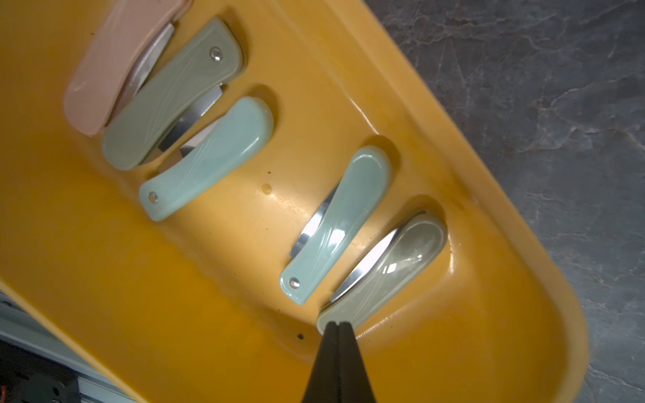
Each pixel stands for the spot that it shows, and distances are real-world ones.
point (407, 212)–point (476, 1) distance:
3.6 in.
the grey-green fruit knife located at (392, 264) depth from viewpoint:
5.1 in.
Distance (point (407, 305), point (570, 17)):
5.8 in.
